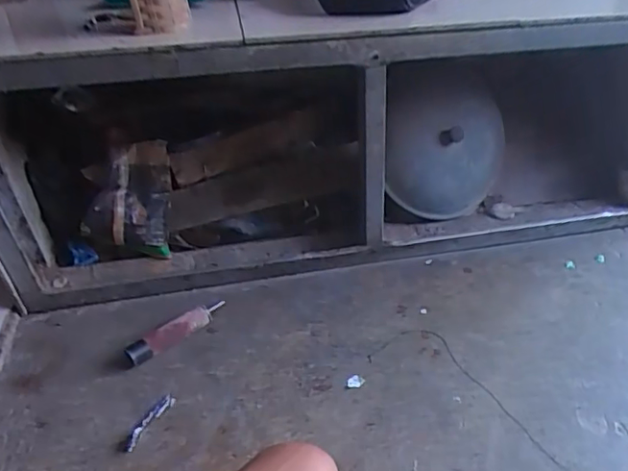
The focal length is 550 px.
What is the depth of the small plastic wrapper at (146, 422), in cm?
73.7
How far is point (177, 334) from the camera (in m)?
0.84
